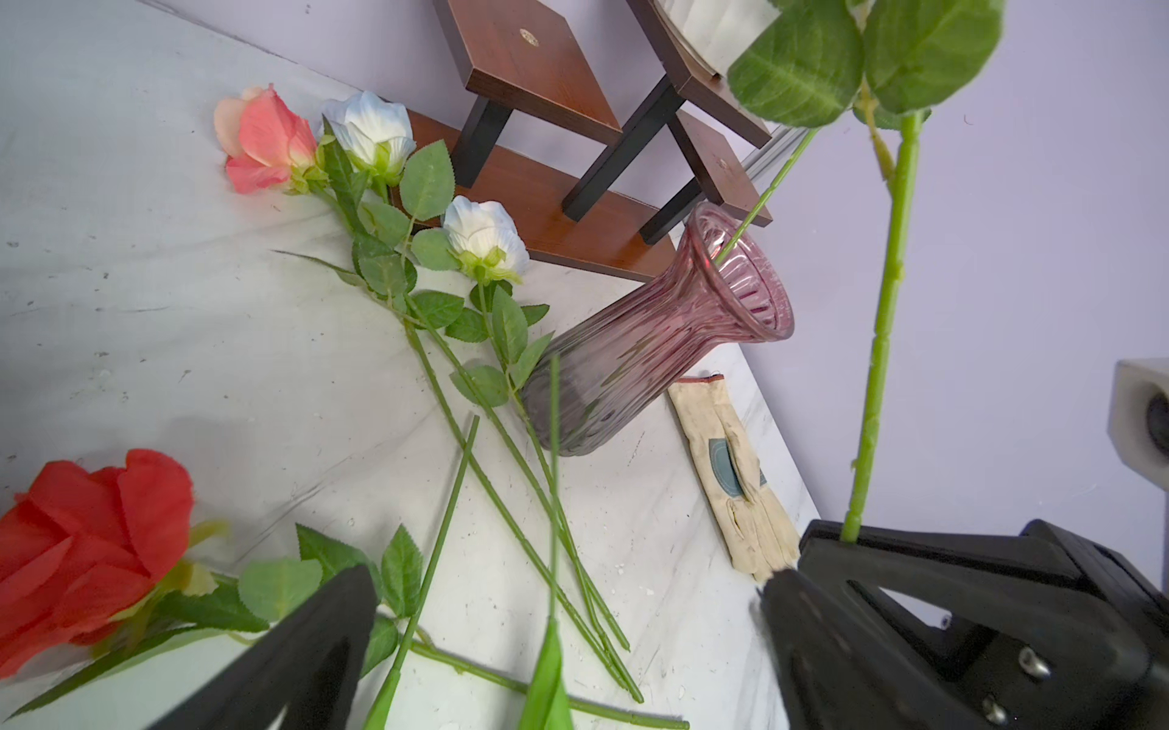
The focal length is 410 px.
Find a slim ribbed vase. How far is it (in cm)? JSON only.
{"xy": [643, 340], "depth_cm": 28.5}
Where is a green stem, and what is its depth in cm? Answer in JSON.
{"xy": [911, 125], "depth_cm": 9.1}
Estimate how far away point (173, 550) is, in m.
0.175
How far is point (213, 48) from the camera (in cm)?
34.8
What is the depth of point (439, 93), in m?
0.448
